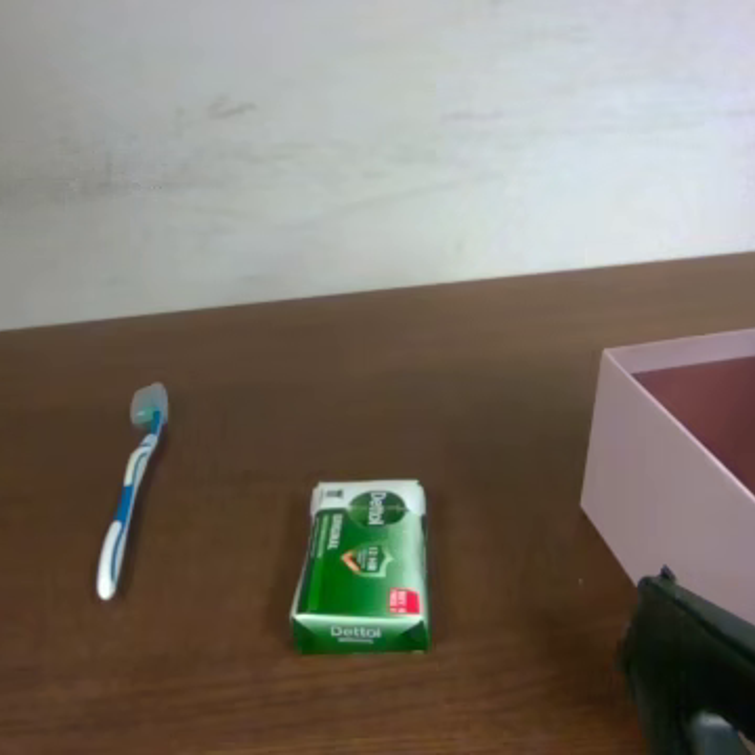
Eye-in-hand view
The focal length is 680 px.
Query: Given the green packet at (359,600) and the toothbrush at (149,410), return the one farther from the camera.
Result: The toothbrush
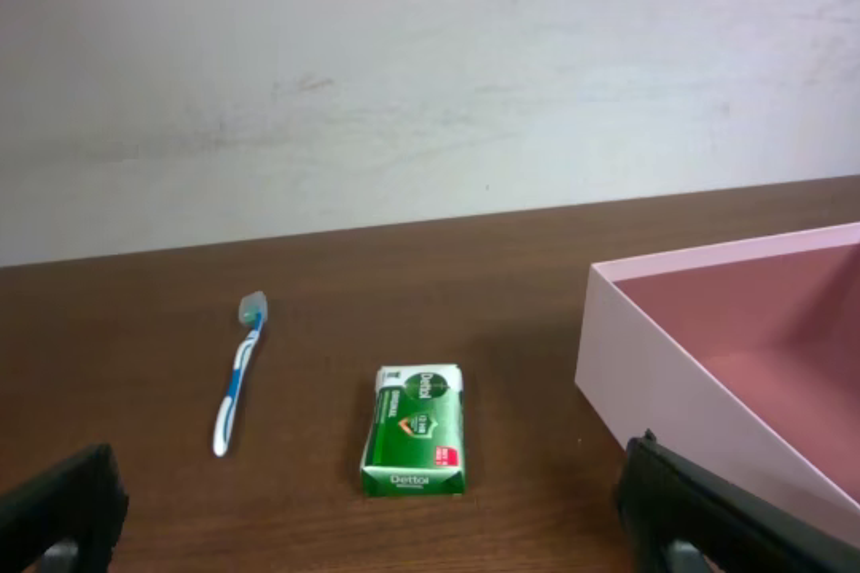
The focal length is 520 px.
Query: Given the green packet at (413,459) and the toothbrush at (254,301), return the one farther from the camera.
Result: The toothbrush
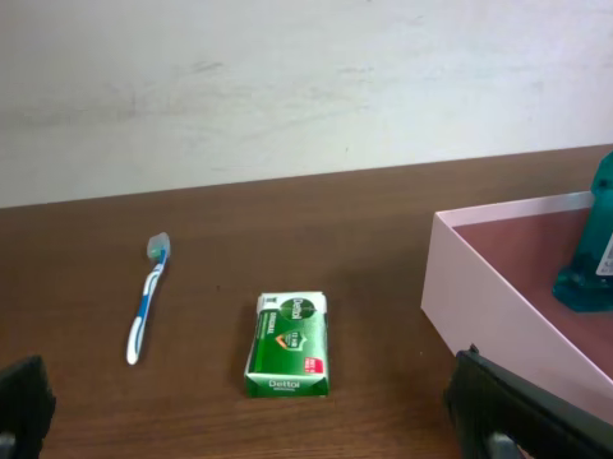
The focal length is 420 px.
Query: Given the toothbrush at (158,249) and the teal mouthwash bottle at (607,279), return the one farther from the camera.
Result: The toothbrush
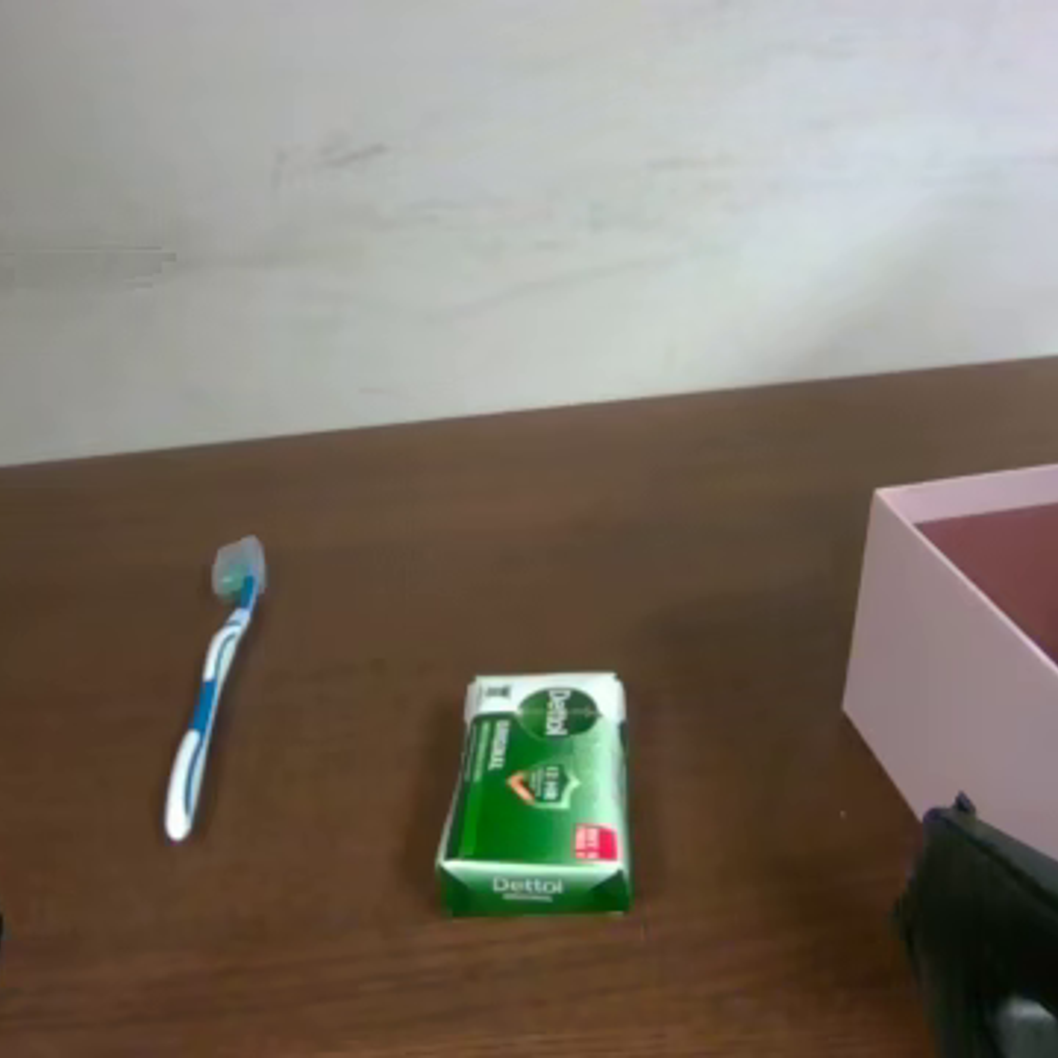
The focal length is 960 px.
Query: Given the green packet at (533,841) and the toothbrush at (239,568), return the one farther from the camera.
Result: The toothbrush
